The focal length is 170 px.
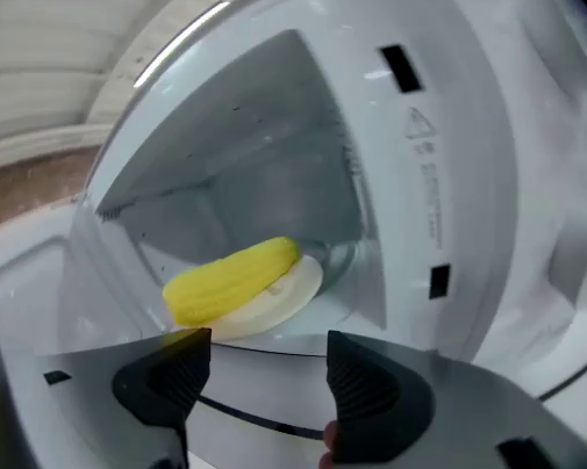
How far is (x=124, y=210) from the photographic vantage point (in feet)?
0.614

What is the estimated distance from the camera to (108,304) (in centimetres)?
13.2

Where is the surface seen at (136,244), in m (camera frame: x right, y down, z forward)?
(-0.231, 0.011, 0.199)

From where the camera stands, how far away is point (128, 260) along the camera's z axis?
178 mm

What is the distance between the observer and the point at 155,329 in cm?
18.3

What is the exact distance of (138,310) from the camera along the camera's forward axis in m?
0.170

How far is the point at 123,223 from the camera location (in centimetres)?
18.3

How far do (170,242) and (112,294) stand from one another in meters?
0.131

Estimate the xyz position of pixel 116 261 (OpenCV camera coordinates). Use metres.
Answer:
(-0.229, 0.032, 0.159)

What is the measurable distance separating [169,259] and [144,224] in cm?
7.1

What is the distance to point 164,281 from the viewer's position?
225 mm

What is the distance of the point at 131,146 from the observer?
4.55 inches

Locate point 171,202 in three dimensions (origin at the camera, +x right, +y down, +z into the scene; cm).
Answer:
(-21.2, -6.0, 26.3)

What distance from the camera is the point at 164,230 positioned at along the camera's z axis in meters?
0.248

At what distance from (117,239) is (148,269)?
0.064 metres
